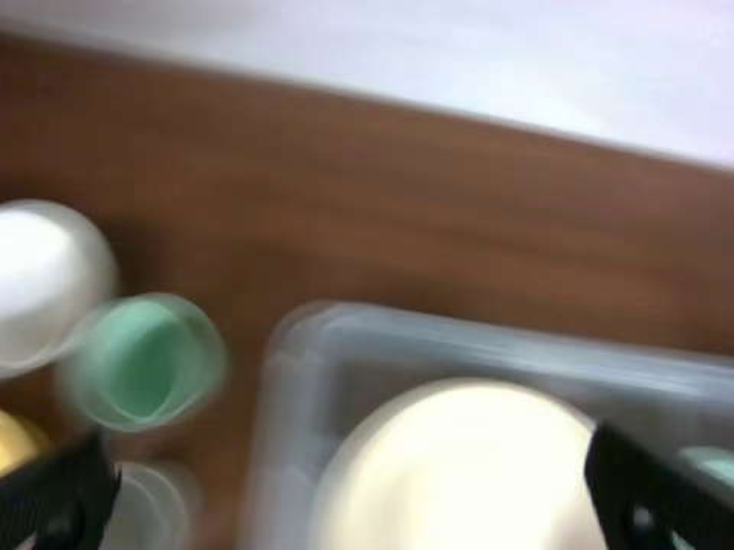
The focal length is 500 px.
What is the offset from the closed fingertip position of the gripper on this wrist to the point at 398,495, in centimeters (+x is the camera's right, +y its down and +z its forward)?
(2.5, 12.2, 25.4)

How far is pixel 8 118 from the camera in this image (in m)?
0.428

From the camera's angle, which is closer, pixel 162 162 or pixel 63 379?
pixel 63 379

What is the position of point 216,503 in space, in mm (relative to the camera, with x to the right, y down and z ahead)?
(-113, 172, 368)

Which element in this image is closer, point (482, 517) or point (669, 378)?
point (482, 517)

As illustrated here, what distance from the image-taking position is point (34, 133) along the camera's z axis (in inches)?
16.76

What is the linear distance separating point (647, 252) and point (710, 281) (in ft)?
0.190

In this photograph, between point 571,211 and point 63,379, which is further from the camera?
point 571,211

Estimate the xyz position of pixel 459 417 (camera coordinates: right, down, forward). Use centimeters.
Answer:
(6.4, 9.9, 34.5)

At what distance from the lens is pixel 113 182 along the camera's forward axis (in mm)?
420

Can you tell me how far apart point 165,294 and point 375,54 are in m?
0.256

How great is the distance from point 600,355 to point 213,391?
0.312 metres

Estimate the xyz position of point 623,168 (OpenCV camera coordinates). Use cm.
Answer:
(22.9, -9.5, 44.7)

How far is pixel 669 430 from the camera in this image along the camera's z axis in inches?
15.52

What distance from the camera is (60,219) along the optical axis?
0.410 meters

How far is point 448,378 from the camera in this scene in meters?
0.393

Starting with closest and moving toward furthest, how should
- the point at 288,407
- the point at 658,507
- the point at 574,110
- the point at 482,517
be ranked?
the point at 658,507 → the point at 482,517 → the point at 288,407 → the point at 574,110

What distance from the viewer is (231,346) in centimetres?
39.5

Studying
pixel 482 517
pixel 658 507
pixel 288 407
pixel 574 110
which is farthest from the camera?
pixel 574 110

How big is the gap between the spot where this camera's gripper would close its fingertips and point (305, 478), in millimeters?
303

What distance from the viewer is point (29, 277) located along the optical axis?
0.389m

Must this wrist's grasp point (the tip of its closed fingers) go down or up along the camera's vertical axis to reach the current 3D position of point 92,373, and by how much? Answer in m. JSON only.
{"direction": "down", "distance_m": 0.031}

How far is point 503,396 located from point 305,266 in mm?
187

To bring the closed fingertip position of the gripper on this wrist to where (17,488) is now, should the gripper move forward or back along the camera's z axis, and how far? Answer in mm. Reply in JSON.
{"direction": "back", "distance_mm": 27}

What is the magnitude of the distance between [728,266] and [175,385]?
0.470 meters

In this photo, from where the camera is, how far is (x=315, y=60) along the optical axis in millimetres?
414

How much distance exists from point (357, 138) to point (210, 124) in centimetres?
13.1
